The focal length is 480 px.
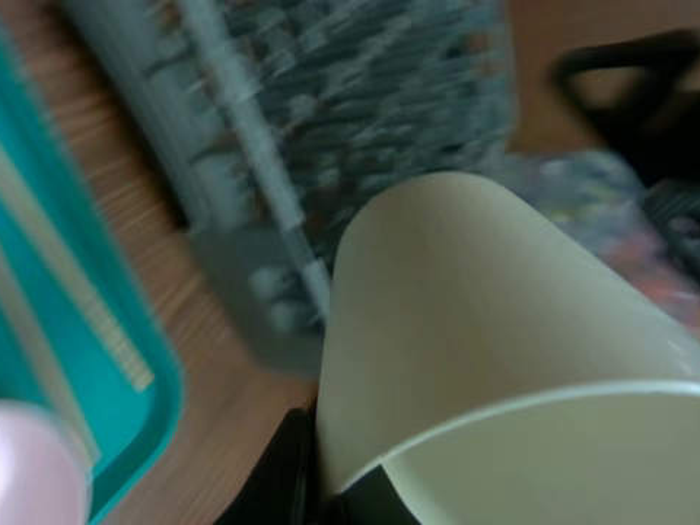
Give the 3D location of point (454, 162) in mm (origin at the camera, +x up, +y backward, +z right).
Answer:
(126, -609, 131)

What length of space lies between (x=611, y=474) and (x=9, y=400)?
277mm

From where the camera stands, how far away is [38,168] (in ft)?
0.802

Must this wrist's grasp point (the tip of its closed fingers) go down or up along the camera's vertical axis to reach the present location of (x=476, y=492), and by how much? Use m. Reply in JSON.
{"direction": "down", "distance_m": 0.019}

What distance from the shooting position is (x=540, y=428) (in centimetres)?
11.2

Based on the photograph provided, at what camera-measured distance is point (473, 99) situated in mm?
661

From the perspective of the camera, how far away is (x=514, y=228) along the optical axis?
9.9cm

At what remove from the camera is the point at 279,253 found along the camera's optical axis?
0.976ft

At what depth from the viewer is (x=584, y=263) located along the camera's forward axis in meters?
0.090

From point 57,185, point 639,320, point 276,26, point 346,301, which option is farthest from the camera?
point 276,26

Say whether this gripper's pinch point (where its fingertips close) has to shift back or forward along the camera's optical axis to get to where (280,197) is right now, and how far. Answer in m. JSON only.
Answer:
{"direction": "forward", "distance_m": 0.175}

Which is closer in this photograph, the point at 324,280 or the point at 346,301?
the point at 346,301

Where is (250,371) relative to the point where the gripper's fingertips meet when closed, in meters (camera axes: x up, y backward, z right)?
(-0.059, -0.305, -0.078)

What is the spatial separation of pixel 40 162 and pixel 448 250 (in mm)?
244

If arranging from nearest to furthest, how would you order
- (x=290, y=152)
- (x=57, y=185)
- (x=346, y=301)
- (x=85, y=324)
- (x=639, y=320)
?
(x=639, y=320), (x=346, y=301), (x=57, y=185), (x=85, y=324), (x=290, y=152)

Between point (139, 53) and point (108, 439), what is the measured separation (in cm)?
23.2

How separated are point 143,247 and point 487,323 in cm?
28.4

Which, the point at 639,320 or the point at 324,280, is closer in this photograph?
the point at 639,320

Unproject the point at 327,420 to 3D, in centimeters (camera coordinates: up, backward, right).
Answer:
(-2.5, -7.6, -0.4)

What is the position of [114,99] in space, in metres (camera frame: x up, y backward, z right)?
(0.101, -0.283, -0.146)

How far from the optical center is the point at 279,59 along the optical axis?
38.7 cm

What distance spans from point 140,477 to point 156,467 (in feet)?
0.042

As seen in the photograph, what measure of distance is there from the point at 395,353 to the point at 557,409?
0.059 metres

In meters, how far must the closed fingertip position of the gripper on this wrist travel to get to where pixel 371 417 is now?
0.032

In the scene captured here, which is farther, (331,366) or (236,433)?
(236,433)

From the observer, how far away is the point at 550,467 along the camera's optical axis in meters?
0.108

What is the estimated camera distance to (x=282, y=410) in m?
0.440
